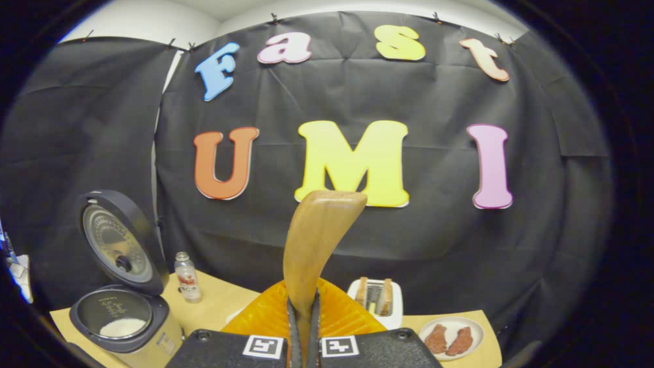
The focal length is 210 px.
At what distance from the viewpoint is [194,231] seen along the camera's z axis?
68.5cm

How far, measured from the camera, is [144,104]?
644mm

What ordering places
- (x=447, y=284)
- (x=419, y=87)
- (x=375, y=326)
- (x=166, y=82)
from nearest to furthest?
(x=375, y=326) < (x=447, y=284) < (x=419, y=87) < (x=166, y=82)

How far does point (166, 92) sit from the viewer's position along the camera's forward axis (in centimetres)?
72.6

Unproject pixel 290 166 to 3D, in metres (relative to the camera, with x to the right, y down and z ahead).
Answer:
(-0.119, -0.064, 0.668)

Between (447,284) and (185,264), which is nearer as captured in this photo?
(185,264)

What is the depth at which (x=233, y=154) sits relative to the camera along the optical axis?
0.689 meters

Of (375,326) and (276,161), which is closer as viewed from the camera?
(375,326)

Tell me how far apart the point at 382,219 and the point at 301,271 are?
1.814ft

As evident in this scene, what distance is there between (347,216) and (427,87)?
76.3 centimetres

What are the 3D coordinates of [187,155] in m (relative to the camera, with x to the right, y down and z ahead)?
(-0.561, -0.143, 0.706)

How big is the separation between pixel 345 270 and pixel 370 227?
0.578 feet

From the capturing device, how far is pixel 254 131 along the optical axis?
681 millimetres

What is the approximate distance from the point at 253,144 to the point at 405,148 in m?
0.506

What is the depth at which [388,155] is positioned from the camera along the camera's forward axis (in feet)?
2.074

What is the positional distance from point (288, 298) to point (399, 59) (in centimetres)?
88.6

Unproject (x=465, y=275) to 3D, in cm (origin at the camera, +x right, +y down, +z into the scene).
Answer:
(49.1, 33.5, 53.1)

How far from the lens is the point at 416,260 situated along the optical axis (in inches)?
22.67

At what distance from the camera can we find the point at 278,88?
68.7 centimetres

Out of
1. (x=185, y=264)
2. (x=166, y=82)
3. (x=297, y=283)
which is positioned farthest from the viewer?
(x=166, y=82)

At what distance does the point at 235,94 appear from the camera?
0.705m

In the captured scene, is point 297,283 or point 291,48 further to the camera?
point 291,48

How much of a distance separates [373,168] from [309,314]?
1.907ft
